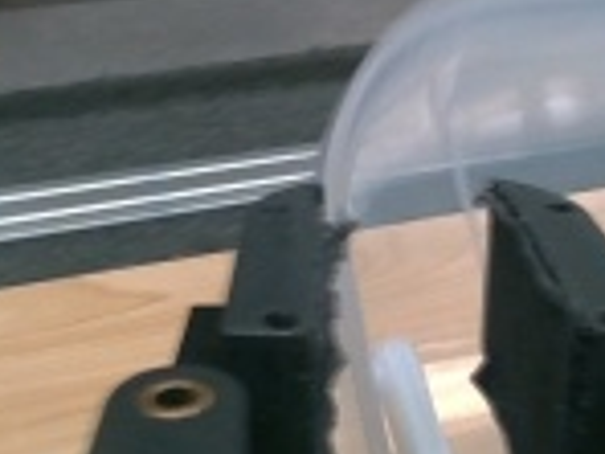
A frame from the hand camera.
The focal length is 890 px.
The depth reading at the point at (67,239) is 114.8 cm.
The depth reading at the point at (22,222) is 114.5 cm.
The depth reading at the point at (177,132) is 128.7 cm.
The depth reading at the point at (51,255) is 113.1 cm.
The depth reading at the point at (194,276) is 34.3 cm.
